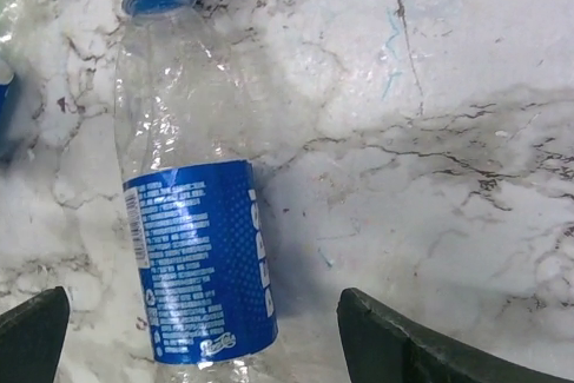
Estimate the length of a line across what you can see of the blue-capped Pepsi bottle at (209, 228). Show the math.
Real size ≈ 5.3 cm
Edge pixels: (132, 240), (260, 221)
Apparent size = √((260 − 132)² + (240 − 221)²) = 129 px
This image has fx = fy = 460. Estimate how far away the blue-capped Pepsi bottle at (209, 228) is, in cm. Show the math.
Depth = focal length × real size / apparent size = 460 × 5.3 / 129 = 18.9 cm
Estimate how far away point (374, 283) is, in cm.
19.5
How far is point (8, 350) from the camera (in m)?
0.110
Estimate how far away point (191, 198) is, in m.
0.174
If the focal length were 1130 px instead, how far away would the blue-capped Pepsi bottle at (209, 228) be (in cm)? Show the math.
Depth = focal length × real size / apparent size = 1130 × 5.3 / 129 = 46.4 cm
